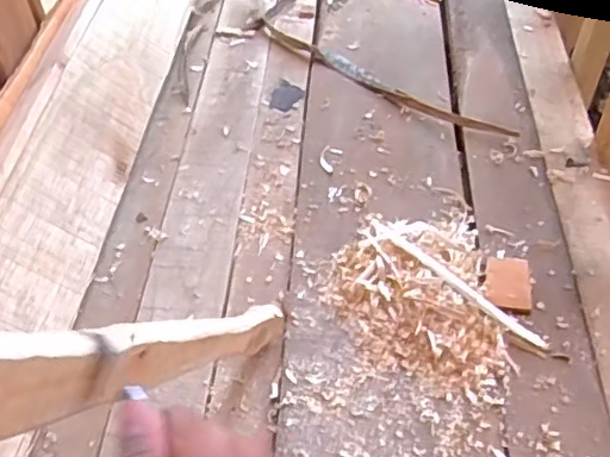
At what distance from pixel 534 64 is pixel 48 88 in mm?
657

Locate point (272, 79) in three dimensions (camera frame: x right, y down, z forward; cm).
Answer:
(-4.7, -21.2, 95.4)

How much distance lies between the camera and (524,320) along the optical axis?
26.03 inches

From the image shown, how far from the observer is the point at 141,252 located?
2.429ft

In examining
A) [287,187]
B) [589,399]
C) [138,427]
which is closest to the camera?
[138,427]

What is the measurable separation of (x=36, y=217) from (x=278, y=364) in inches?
11.44

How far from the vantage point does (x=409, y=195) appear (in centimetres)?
78.7

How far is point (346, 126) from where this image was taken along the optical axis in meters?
0.867

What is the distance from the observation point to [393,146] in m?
0.843

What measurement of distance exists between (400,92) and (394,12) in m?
0.218

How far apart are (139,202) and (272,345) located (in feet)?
0.843

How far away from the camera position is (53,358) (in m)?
0.284

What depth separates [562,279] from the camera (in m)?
0.693

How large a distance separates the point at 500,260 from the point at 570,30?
49.8 centimetres

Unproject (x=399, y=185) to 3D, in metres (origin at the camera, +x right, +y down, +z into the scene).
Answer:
(0.113, -0.052, 0.800)

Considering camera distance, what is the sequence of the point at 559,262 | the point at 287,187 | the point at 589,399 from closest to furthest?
the point at 589,399
the point at 559,262
the point at 287,187

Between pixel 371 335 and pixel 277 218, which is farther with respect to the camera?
pixel 277 218

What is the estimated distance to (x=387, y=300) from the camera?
2.176ft

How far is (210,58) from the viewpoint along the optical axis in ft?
3.252

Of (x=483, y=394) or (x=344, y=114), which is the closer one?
(x=483, y=394)

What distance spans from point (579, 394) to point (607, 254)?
0.183 m

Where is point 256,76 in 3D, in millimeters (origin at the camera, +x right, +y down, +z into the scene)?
(-69, -217, 958)

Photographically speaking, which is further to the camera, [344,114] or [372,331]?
[344,114]
